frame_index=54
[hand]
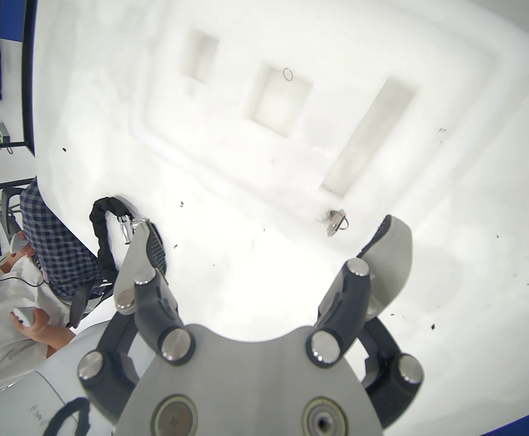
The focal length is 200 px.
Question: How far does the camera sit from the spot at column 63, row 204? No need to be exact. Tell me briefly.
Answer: Looks like 462 millimeters.

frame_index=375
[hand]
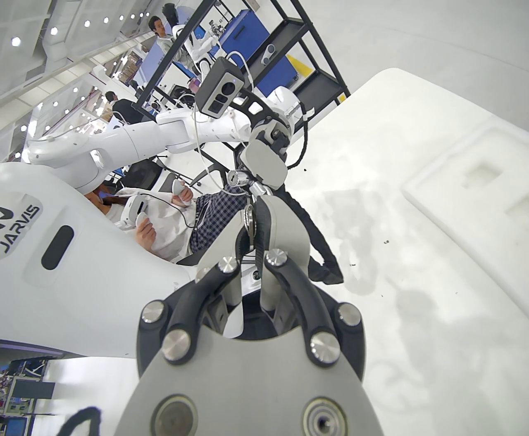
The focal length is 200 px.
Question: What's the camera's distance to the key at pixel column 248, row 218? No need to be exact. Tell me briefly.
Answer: Approximately 114 millimeters.

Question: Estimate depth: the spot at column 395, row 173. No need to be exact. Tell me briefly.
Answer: It's 433 millimeters away.

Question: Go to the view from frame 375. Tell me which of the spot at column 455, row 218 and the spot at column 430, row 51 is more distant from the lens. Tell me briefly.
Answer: My answer is the spot at column 430, row 51.

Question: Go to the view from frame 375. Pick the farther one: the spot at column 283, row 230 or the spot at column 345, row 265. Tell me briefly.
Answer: The spot at column 345, row 265.

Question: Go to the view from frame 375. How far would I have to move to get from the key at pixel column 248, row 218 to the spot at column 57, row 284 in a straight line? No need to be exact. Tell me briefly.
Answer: 338 millimeters or so.

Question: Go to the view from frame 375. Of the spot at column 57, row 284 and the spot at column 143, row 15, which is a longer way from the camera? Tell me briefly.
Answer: The spot at column 143, row 15 lies farther out.

